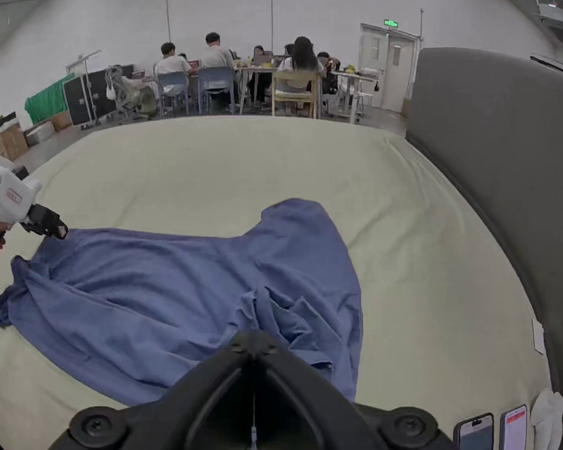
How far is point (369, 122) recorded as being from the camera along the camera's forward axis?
3.70m

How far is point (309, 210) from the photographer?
428 millimetres

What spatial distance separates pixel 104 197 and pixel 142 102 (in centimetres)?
403.4

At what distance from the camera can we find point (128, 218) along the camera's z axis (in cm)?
42.5

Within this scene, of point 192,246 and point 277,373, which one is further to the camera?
point 192,246

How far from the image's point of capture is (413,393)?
0.20 metres

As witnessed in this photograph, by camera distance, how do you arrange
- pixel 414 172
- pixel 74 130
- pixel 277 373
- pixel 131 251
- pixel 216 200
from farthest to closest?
pixel 74 130, pixel 414 172, pixel 216 200, pixel 131 251, pixel 277 373

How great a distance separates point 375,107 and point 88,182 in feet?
21.39

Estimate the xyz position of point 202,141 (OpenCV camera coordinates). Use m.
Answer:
(-0.297, -0.326, 0.802)

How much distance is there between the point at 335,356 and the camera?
0.23 metres

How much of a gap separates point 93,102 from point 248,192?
5.59 meters

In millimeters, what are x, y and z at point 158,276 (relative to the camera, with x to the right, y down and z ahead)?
(-193, 80, 315)

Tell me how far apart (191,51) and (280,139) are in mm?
5860

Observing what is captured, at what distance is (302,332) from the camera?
25.0cm

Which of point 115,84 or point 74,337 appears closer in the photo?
point 74,337

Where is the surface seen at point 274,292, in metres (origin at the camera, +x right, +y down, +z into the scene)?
(-0.008, 0.091, 0.299)

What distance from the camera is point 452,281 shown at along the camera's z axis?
0.35m

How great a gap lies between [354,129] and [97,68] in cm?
791.0

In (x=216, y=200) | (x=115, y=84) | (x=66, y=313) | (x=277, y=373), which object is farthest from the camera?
(x=115, y=84)

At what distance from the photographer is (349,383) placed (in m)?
0.21

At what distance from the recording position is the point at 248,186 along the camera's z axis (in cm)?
54.1

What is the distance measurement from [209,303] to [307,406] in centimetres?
25.0

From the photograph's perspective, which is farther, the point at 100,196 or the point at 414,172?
the point at 414,172
